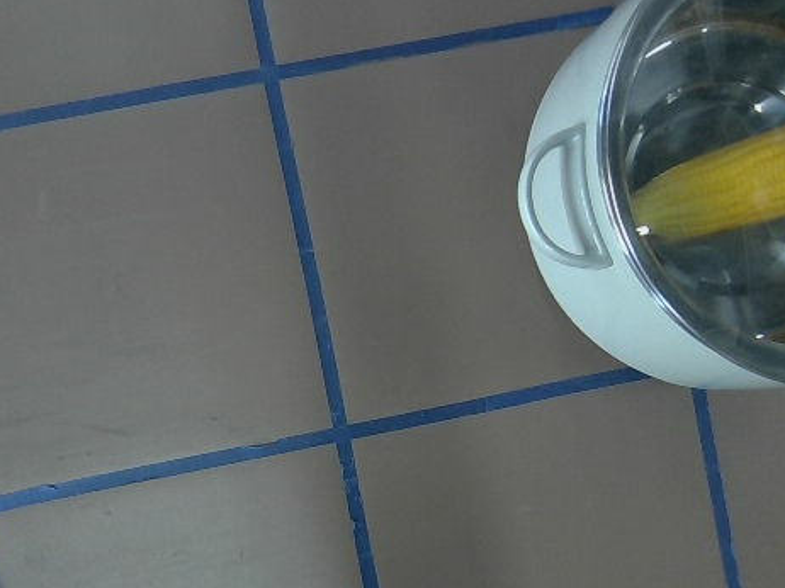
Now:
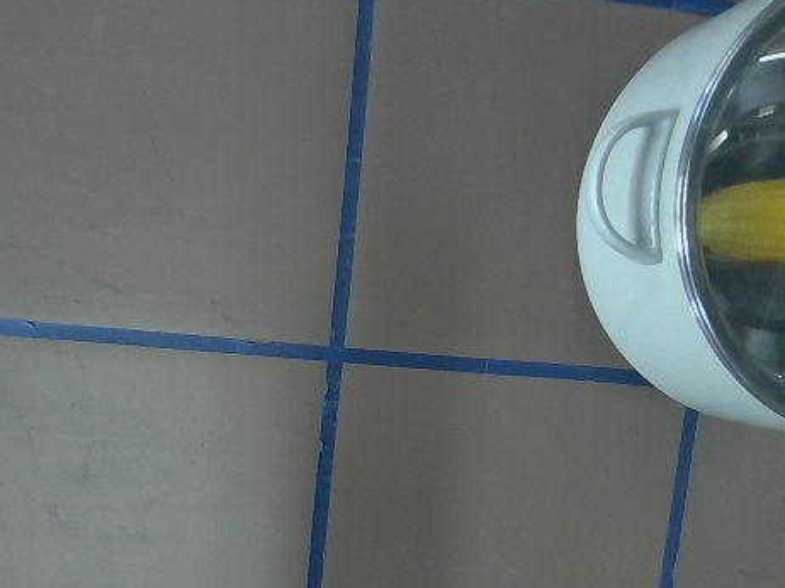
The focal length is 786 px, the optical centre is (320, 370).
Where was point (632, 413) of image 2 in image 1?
[642, 408]
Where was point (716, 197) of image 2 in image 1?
[649, 188]
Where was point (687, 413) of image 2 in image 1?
[694, 394]
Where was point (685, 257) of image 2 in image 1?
[632, 254]
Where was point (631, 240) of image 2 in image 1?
[578, 252]
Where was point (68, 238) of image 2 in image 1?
[66, 398]
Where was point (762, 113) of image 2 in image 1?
[670, 99]
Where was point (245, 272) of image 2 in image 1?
[236, 382]
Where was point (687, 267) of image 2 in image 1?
[636, 263]
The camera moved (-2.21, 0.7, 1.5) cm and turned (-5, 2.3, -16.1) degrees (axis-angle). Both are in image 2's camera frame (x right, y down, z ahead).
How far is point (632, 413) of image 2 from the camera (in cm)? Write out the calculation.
Same point in image 1: (642, 408)
Lens distortion: small
With the camera's turn undone = (642, 408) rotated by (5, -2.3, 16.1) degrees = (591, 422)
Disparity in x = 591 − 632 = -41 px
Pixels from centre = 591 − 320 = 271 px
Depth = (focal length × move right − pixels from centre × move ahead) / disparity = (786 × (-2.21) − 271 × 1.5) / (-41) = (-1737.06 − 406.5) / (-41) = -2143.56 / (-41) = 52.3 cm
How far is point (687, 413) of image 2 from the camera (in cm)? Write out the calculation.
Same point in image 1: (694, 394)
Lens distortion: small
With the camera's turn undone = (694, 394) rotated by (5, -2.3, 16.1) degrees = (644, 423)
Disparity in x = 644 − 687 = -43 px
Pixels from centre = 644 − 320 = 324 px
Depth = (focal length × move right − pixels from centre × move ahead) / disparity = (786 × (-2.21) − 324 × 1.5) / (-43) = (-1737.06 − 486) / (-43) = -2223.06 / (-43) = 51.7 cm
